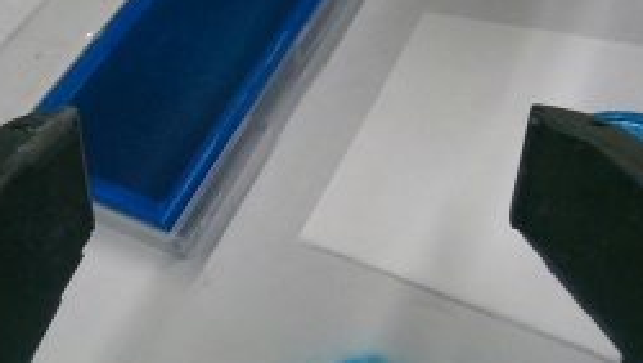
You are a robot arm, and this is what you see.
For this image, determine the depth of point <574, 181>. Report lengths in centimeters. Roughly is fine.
9 centimeters.
